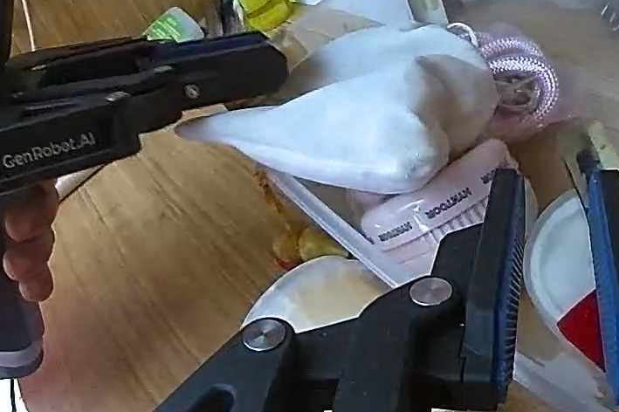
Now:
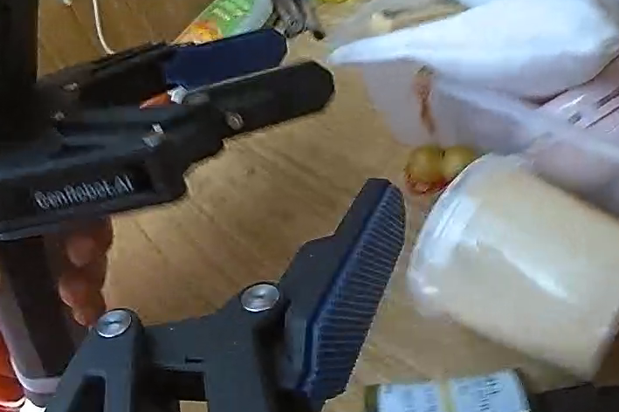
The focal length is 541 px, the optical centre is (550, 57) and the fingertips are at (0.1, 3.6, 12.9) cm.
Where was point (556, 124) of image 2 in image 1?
[372, 240]
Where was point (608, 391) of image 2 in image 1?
out of view
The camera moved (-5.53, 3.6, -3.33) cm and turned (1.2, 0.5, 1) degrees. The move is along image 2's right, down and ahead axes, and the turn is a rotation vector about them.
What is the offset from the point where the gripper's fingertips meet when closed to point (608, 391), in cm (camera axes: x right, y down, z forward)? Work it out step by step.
In image 1: out of view, so can't triangulate
Depth ≈ 15.1 cm
Right of the camera ≈ 1.9 cm
Down from the camera ≈ 10.9 cm
Offset = (right, down, depth) - fingertips = (1.9, 10.9, 15.1) - (0.1, 3.6, 12.9) = (1.8, 7.3, 2.2) cm
Would the fingertips close on that exact spot? no
